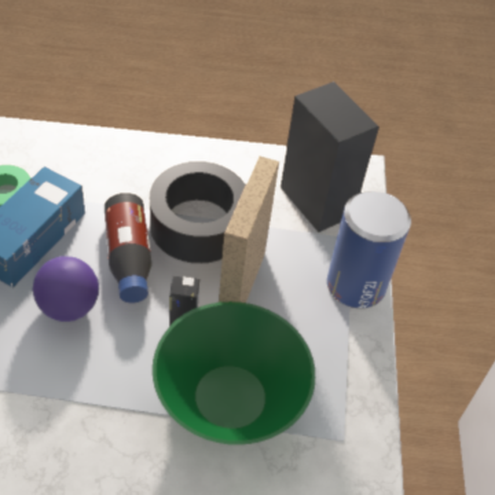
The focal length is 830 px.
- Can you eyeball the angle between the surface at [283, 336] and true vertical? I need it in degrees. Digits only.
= 36
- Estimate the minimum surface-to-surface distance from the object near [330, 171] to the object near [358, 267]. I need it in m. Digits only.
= 0.050
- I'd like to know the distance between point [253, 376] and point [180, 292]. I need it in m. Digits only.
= 0.113
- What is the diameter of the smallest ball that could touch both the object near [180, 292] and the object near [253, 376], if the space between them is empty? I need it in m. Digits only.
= 0.005
